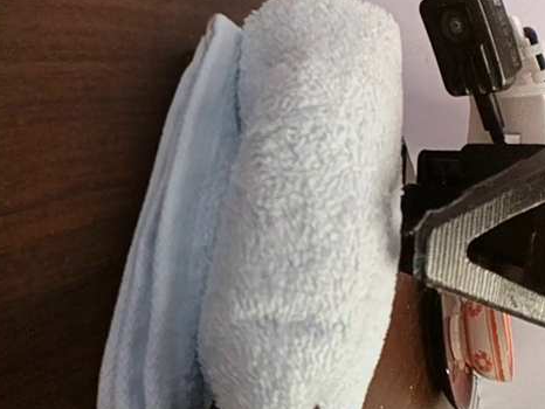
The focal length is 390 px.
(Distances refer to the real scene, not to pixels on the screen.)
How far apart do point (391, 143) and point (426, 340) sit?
0.260m

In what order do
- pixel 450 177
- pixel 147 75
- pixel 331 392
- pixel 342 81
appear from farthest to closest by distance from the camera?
pixel 450 177 > pixel 147 75 > pixel 342 81 > pixel 331 392

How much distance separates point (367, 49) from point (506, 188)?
0.059 metres

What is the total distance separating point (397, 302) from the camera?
0.265 meters

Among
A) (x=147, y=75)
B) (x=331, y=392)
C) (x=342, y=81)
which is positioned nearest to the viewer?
(x=331, y=392)

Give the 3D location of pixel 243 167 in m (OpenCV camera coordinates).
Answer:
(-0.007, -0.009, 0.092)

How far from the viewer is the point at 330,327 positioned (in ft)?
0.263

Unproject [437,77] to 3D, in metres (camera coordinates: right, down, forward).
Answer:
(0.210, -0.161, 0.453)

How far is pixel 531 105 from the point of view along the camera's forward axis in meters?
0.151

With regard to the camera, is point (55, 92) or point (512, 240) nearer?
point (55, 92)

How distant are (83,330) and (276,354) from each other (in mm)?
48

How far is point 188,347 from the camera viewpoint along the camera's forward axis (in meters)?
0.091

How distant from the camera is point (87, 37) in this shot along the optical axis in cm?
10.7

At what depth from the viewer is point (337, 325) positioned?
0.081 m

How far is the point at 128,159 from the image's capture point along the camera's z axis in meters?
0.111

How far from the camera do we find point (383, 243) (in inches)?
3.92

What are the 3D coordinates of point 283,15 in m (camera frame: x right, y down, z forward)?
(0.004, -0.060, 0.115)

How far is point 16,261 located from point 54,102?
4.5 cm

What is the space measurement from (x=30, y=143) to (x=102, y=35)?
0.049 metres

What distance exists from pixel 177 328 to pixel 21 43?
8.8cm

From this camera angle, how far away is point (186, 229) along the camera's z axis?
103 millimetres

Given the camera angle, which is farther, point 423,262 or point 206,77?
point 206,77

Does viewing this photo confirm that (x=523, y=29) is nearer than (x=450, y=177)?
Yes
